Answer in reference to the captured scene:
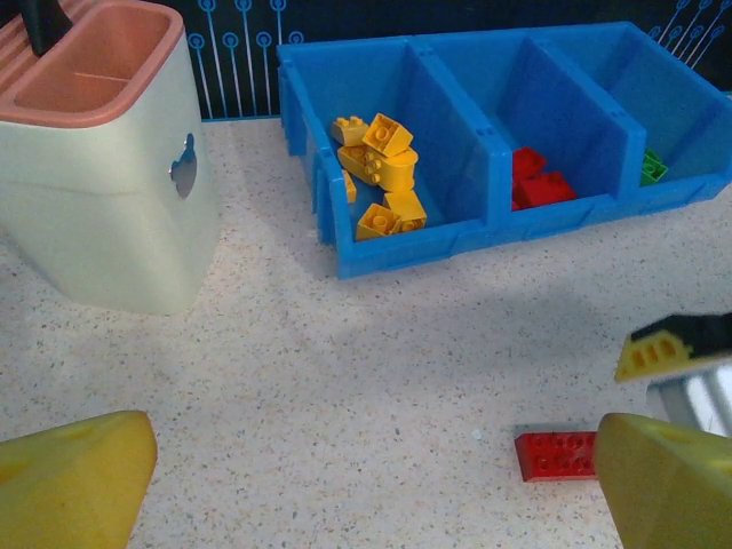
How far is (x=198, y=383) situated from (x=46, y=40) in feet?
0.81

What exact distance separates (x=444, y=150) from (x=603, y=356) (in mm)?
247

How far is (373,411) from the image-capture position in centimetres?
35.4

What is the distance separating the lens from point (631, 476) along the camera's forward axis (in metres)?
0.08

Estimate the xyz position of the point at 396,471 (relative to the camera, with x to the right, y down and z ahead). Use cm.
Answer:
(2.3, 14.7, 32.9)

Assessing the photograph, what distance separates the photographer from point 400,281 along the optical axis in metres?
0.43

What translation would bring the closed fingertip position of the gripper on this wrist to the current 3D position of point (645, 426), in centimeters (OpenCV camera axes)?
(5.0, -0.6, -1.2)

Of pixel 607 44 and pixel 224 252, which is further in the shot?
pixel 607 44

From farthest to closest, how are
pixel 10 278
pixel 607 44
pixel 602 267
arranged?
pixel 607 44
pixel 602 267
pixel 10 278

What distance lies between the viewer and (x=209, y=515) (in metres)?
0.30

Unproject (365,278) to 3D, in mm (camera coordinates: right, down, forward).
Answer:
(0, 5, 429)

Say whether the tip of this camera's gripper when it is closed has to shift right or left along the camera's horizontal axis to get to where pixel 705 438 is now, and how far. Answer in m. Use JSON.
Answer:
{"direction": "right", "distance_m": 0.058}

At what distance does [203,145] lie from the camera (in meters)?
0.35

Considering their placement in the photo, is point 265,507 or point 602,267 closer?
point 265,507

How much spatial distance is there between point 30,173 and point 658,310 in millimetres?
527

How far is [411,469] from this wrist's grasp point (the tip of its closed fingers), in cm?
26.5

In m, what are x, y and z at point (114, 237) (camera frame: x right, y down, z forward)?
(-0.167, -0.024, 0.294)

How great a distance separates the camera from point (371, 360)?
380mm

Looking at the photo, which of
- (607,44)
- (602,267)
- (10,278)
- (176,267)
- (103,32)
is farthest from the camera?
(607,44)

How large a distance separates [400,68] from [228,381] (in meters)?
0.38

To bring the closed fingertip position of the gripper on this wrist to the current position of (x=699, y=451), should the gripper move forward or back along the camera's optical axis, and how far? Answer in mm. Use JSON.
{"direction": "back", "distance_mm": 21}

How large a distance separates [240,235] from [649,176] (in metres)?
0.44

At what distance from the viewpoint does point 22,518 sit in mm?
60

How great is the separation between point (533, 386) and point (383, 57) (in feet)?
1.21

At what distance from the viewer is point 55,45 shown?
0.26 meters

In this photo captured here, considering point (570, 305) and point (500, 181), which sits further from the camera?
point (570, 305)

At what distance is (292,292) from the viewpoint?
0.41 meters
